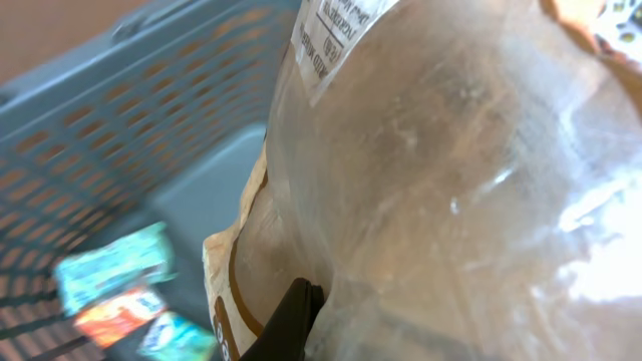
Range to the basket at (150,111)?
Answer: approximately 31.4cm
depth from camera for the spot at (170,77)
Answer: approximately 29.6cm
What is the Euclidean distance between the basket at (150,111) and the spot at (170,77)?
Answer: approximately 4.2cm
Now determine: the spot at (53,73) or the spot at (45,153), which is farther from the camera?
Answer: the spot at (45,153)
